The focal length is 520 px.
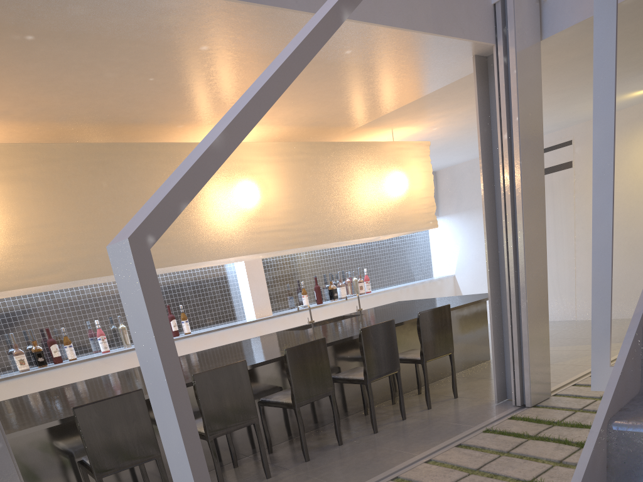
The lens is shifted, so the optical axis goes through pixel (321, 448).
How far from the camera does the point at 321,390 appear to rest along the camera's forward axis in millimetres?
1873

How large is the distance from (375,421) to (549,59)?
149 centimetres

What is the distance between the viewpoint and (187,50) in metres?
1.33

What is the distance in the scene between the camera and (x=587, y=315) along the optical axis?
142 inches

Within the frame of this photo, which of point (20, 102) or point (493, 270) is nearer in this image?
point (20, 102)

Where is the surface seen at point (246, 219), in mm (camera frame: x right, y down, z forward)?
(-304, -928, 2096)

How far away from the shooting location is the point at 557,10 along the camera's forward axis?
5.43 feet

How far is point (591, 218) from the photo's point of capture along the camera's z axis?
338cm

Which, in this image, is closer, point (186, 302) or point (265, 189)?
point (265, 189)

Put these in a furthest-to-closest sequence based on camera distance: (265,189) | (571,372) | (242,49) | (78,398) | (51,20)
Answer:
(571,372) > (265,189) > (78,398) > (242,49) > (51,20)

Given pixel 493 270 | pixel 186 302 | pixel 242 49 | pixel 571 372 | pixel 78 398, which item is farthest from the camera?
pixel 186 302

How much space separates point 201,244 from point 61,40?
85 cm

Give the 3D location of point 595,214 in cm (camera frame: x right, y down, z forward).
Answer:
(32, -27, 60)

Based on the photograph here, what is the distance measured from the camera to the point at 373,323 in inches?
93.8

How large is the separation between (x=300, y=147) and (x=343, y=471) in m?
1.45

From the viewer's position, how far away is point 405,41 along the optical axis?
5.01 feet

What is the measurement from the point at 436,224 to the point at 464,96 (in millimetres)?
641

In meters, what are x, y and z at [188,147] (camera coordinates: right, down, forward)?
(-0.49, -1.11, 1.91)

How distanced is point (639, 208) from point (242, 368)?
2928 millimetres

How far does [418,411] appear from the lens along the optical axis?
7.32 feet

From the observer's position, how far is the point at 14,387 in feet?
8.20

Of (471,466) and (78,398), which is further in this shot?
(78,398)

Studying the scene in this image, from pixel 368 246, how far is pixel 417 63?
7.53 feet
